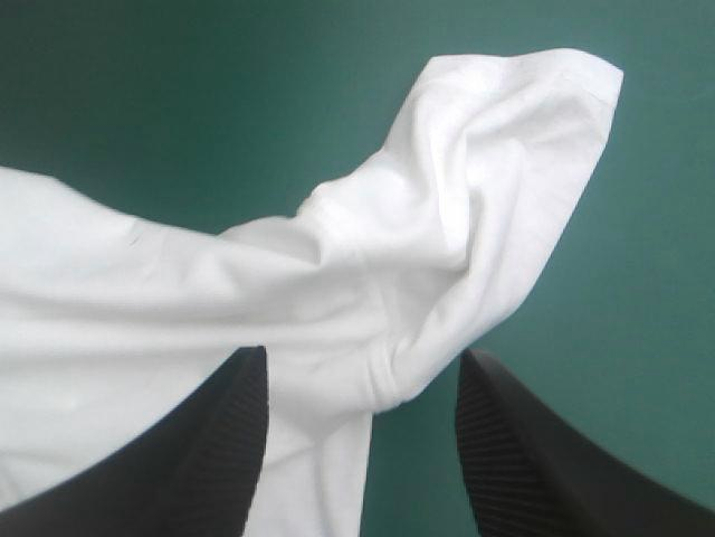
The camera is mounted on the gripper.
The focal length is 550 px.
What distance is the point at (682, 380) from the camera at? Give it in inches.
About 9.8 in.
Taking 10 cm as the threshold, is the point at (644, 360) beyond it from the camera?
Yes.
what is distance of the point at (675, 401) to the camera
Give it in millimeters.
It's about 249 mm away.
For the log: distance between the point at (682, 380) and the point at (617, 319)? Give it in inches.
Roughly 1.5 in.
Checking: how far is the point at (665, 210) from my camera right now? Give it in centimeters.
Depth: 26.2 cm.
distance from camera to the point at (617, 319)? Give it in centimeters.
Roughly 25.5 cm from the viewpoint.
